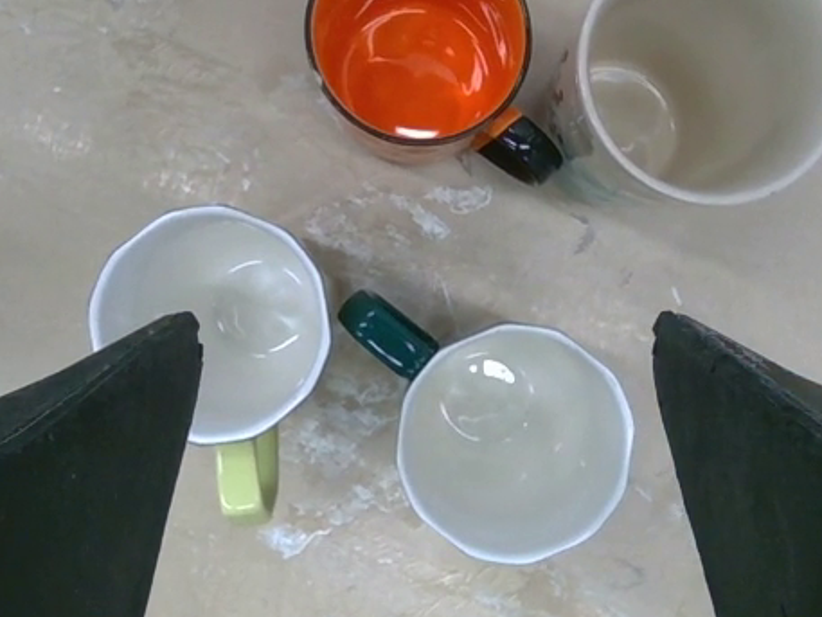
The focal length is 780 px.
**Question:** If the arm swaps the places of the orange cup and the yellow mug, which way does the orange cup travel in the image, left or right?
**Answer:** left

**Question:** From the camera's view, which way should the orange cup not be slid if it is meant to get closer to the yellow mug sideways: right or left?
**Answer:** right

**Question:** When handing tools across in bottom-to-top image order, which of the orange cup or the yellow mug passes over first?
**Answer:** the yellow mug

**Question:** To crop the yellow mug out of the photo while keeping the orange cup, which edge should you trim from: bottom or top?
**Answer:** bottom

